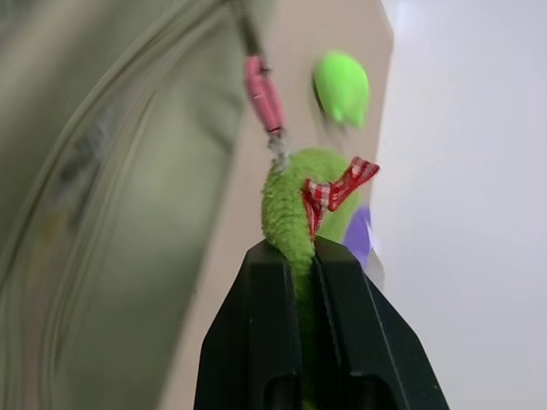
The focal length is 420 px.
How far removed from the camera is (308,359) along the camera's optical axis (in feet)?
0.24

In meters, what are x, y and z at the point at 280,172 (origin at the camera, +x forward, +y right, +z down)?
(0.097, 0.001, -0.007)

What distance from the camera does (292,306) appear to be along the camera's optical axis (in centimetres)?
6.9

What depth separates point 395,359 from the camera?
6.3 centimetres

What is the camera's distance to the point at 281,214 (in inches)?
3.50

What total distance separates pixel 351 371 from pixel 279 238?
3.2 cm

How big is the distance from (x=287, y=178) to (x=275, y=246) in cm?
1.8

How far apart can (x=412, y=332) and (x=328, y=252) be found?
2.2 cm

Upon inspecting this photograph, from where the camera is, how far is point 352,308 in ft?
0.23

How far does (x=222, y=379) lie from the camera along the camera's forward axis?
0.201ft

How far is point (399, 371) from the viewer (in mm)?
62

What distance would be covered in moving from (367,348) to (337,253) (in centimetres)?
2.3

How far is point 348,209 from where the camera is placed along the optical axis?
0.10 m

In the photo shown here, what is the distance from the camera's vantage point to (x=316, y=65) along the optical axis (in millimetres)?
489

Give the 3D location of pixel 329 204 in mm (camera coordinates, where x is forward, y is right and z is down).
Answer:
(94, 12, 0)

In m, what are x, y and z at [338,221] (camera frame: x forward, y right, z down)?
(0.099, 0.015, 0.004)
